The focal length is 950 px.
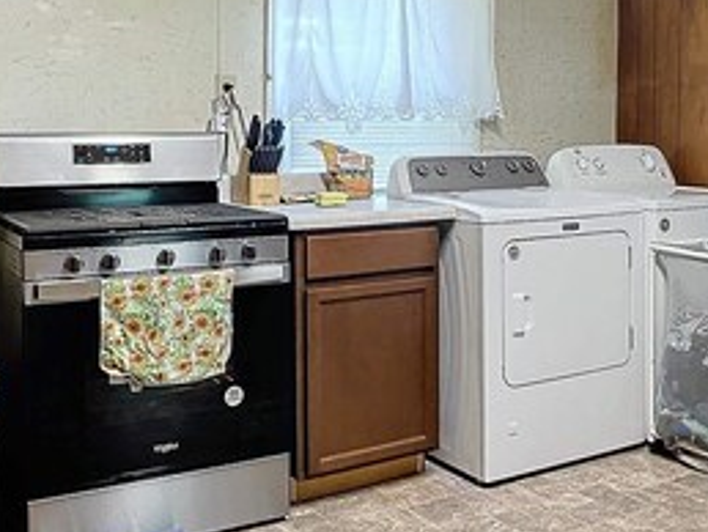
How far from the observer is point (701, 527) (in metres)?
3.01

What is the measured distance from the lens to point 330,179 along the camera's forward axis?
151 inches

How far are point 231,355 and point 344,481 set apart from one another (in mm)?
682

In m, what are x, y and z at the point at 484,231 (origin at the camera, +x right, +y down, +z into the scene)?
(0.46, -0.13, 3.28)

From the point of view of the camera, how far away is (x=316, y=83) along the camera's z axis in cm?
391

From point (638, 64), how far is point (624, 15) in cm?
28

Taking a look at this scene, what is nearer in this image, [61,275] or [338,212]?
[61,275]

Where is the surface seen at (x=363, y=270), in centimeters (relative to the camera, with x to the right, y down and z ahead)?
(4, 1, 330)

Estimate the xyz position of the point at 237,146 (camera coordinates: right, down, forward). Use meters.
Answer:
(-0.46, -0.48, 3.78)

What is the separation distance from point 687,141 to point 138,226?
8.99ft

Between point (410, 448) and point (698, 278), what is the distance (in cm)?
126

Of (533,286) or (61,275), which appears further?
(533,286)

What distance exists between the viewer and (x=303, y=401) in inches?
128

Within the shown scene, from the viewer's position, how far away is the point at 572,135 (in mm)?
4636

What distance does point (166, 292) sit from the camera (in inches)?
111

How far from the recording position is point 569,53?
15.0ft

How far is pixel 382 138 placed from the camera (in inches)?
165

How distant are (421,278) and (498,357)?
1.27ft

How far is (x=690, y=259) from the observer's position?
3529mm

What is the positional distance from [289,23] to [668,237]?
5.73 feet
